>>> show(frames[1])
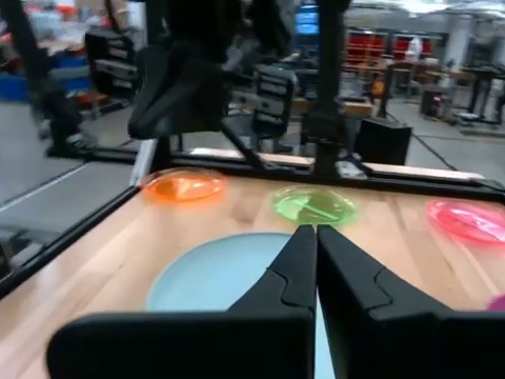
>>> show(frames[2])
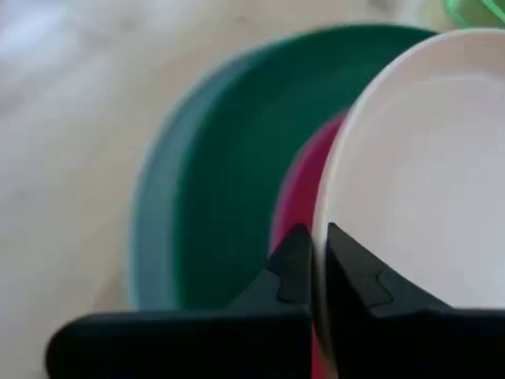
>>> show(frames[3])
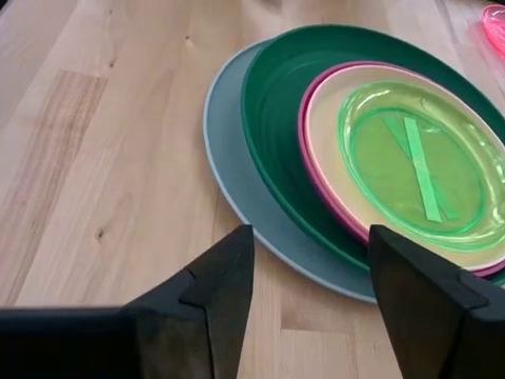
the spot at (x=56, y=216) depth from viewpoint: 21 centimetres
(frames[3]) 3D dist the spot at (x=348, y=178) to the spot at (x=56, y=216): 18 centimetres
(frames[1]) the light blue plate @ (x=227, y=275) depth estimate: 41 centimetres
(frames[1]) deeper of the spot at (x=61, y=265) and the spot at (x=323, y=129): the spot at (x=323, y=129)
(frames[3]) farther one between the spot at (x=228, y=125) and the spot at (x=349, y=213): the spot at (x=228, y=125)
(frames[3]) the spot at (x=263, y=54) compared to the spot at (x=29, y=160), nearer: the spot at (x=29, y=160)
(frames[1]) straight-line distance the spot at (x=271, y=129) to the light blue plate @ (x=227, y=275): 20 centimetres
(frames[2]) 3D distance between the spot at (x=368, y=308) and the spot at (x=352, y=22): 25 centimetres
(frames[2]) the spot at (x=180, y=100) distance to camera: 20 centimetres
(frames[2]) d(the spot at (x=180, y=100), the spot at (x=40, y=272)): 11 centimetres
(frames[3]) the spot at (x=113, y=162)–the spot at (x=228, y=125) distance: 8 centimetres
